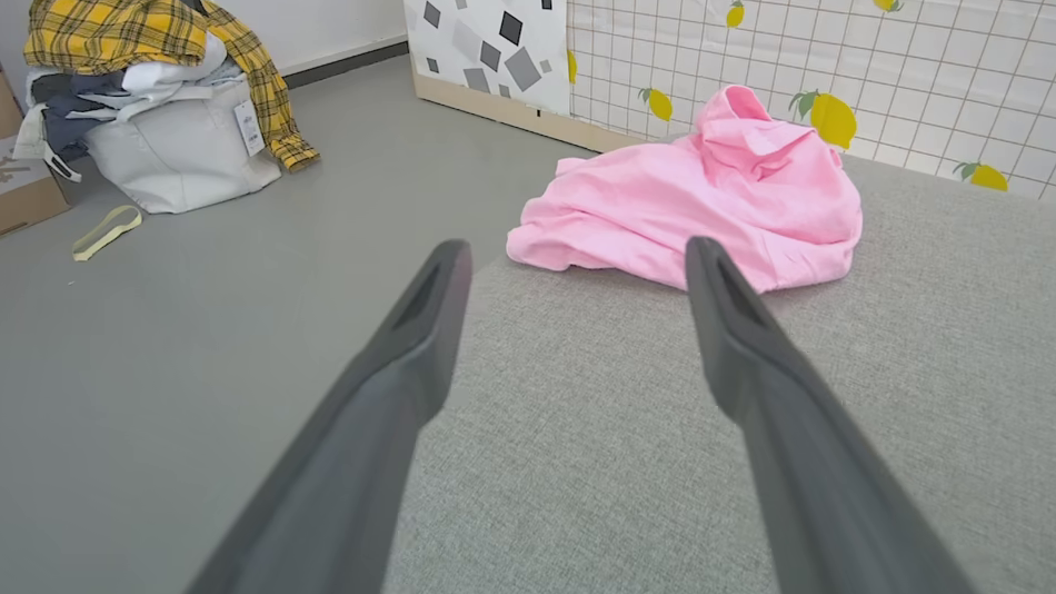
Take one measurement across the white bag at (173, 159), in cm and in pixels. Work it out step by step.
Actual span ≈ 30.7 cm
Edges: (116, 186), (256, 122)
Span in the image = √((256 − 116)² + (186 − 122)²) = 154 px
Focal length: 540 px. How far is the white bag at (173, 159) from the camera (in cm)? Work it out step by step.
Depth = focal length × actual span ÷ span in the image = 540 × 30.7 ÷ 154 = 107.6 cm
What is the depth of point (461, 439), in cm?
26.8
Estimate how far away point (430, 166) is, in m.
1.279
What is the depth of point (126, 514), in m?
0.606
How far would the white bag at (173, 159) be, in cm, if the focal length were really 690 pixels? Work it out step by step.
Depth = focal length × actual span ÷ span in the image = 690 × 30.7 ÷ 154 = 137.6 cm
